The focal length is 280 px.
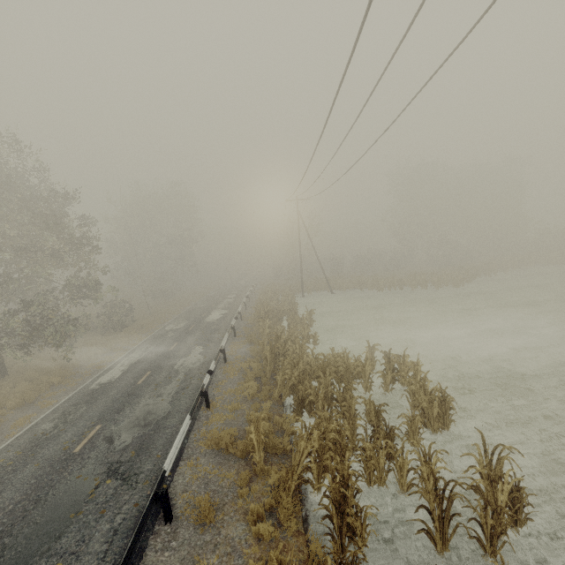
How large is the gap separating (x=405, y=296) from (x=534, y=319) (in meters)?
11.8

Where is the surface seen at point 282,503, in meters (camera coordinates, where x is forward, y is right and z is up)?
(6.68, 0.01, -5.23)

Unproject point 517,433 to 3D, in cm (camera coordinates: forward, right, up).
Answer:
(915, 762, -487)

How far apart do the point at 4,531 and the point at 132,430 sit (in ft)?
12.9

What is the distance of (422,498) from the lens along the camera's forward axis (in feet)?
23.9

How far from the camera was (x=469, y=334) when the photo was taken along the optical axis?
17875mm

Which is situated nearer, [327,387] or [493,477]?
[493,477]

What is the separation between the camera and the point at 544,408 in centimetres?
1016

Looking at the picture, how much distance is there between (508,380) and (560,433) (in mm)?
3549

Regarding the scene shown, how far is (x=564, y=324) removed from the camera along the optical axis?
17172mm

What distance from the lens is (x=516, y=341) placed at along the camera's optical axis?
1586 centimetres

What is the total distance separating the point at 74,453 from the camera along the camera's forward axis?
32.1ft

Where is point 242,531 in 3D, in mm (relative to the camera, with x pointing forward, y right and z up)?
(6574, -935, -5804)

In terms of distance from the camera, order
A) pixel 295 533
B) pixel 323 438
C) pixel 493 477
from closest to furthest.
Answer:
pixel 493 477, pixel 295 533, pixel 323 438

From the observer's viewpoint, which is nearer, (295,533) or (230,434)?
(295,533)

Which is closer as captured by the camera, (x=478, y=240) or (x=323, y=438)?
(x=323, y=438)

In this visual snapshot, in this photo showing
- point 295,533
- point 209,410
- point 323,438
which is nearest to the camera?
point 295,533

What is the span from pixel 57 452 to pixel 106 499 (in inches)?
152

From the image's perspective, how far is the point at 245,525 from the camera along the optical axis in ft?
22.0
